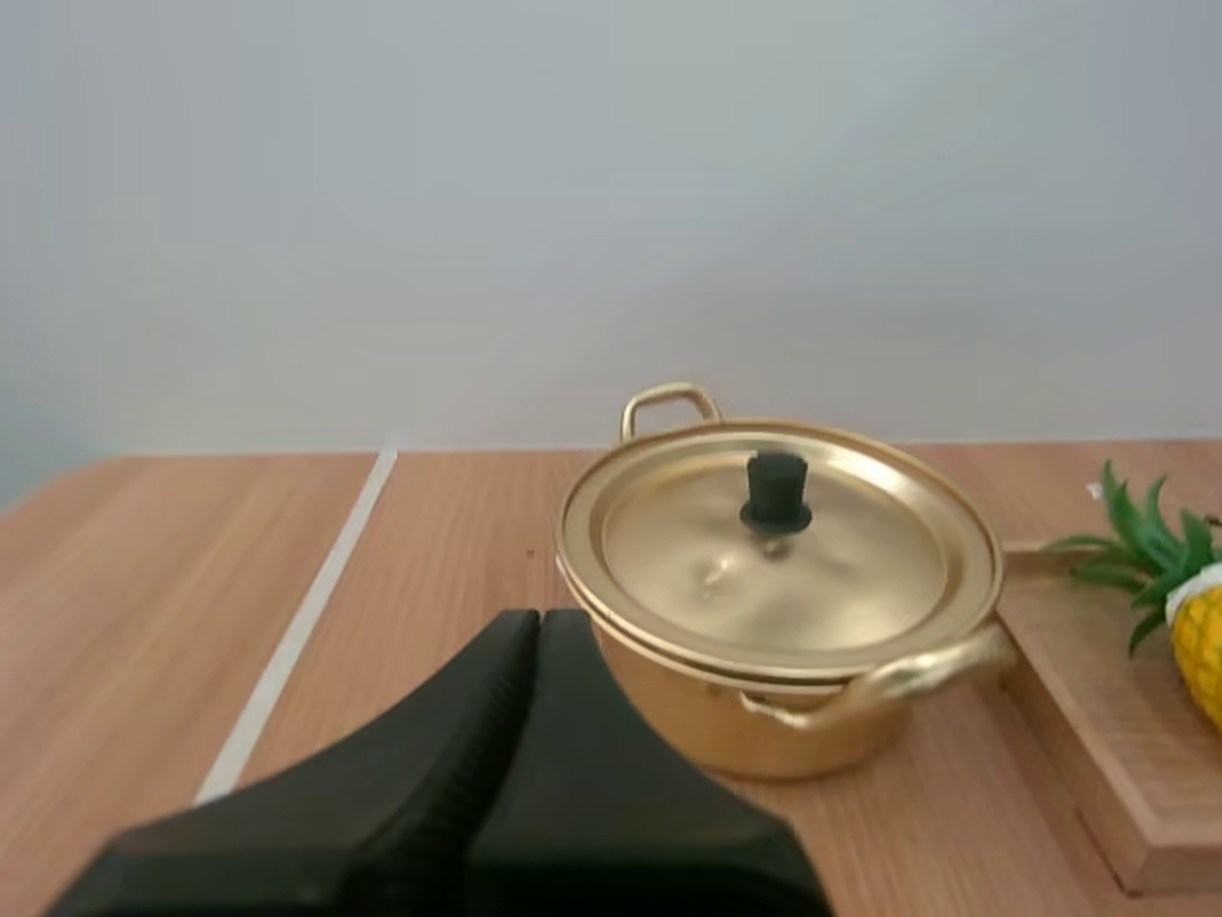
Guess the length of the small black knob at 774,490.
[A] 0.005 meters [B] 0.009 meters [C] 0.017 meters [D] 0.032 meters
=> [D] 0.032 meters
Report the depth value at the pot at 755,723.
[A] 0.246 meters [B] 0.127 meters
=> [A] 0.246 meters
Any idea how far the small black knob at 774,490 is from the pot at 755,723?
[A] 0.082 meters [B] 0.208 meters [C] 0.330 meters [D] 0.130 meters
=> [A] 0.082 meters
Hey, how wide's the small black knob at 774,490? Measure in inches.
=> 0.8 inches.
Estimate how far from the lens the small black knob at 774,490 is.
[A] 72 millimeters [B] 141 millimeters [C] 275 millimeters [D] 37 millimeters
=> [C] 275 millimeters
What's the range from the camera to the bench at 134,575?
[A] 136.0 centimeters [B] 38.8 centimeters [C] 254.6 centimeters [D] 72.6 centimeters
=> [B] 38.8 centimeters
